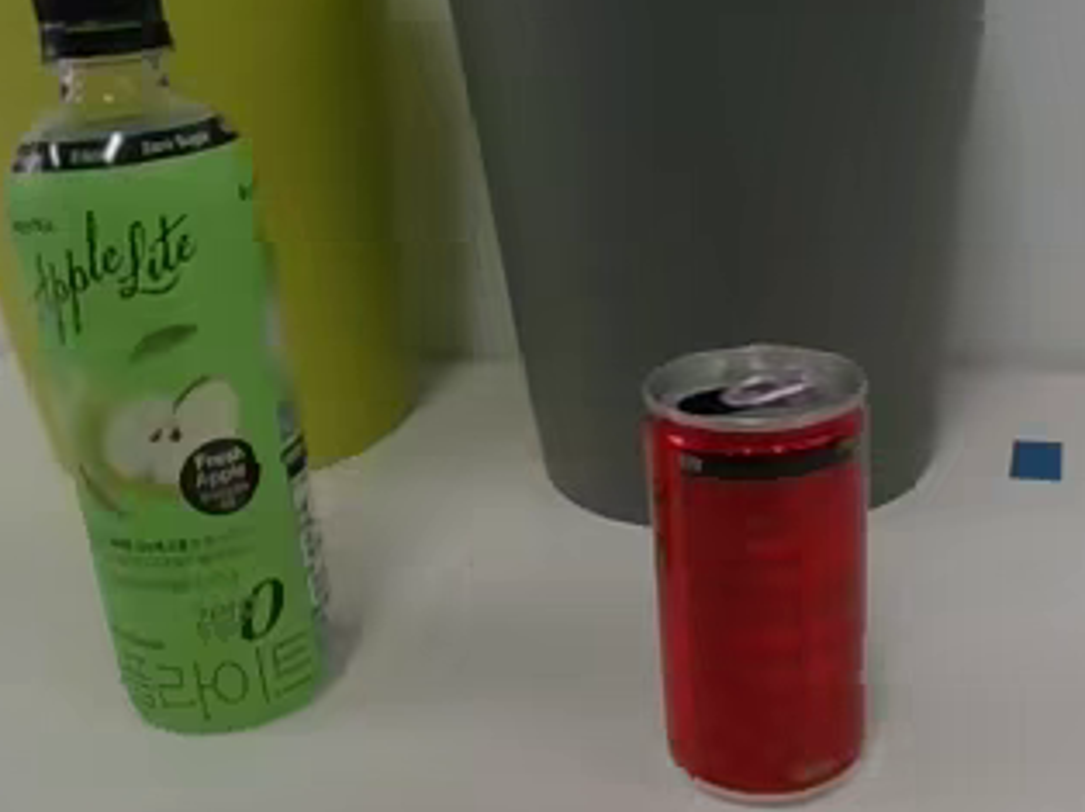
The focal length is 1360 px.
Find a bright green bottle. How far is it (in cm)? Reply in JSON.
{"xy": [167, 371], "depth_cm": 34.6}
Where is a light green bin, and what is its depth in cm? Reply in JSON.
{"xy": [329, 119], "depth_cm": 52.5}
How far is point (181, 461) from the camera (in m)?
0.355
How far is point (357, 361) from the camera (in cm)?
57.5
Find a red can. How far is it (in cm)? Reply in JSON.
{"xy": [758, 578], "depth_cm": 31.6}
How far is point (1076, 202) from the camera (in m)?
0.592
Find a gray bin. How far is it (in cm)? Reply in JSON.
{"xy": [720, 157], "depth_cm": 42.7}
